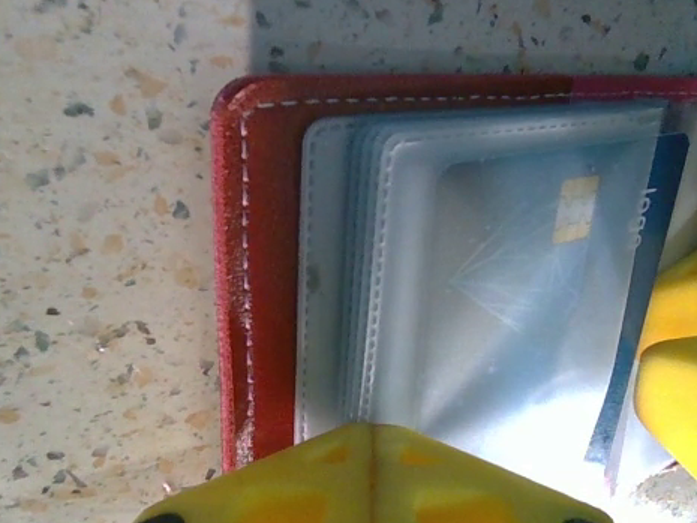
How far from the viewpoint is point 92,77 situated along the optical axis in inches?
2.58

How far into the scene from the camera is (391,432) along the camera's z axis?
8.5 centimetres

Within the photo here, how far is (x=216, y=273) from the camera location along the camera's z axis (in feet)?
0.253

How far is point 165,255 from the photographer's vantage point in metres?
0.078

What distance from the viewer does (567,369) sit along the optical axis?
10.7 centimetres

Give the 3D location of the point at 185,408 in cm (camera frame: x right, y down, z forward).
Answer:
(-2.5, 2.2, 8.9)

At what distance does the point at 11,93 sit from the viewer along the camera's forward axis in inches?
2.47

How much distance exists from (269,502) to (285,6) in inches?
2.38

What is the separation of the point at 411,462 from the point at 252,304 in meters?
0.030

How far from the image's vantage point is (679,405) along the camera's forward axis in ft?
0.313

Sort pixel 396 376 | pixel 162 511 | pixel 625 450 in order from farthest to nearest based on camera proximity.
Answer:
1. pixel 625 450
2. pixel 396 376
3. pixel 162 511

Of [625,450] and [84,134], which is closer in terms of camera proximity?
[84,134]

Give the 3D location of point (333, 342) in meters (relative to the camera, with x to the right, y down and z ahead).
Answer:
(-0.002, 0.012, 0.086)

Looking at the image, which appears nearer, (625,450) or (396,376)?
(396,376)

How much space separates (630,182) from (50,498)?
10.3 centimetres

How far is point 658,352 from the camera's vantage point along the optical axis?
97 millimetres

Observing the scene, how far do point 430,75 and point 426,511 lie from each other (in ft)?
0.186

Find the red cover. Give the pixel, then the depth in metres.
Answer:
[267,257], 0.078 metres
